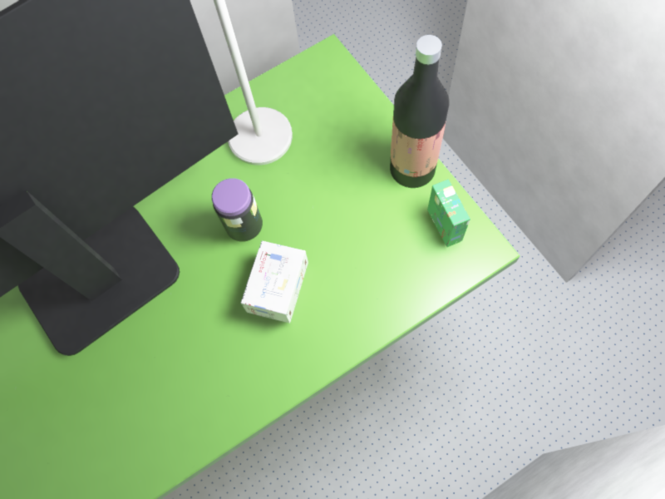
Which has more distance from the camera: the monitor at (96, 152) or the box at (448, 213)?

box

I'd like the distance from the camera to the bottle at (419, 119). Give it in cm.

83.0

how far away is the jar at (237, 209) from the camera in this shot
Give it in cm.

88.9

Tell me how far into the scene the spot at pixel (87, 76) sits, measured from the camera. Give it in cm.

66.1

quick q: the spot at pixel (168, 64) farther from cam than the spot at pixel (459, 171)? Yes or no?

no

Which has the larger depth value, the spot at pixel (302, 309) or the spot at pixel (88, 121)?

spot at pixel (302, 309)

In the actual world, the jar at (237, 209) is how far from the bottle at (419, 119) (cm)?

28.6

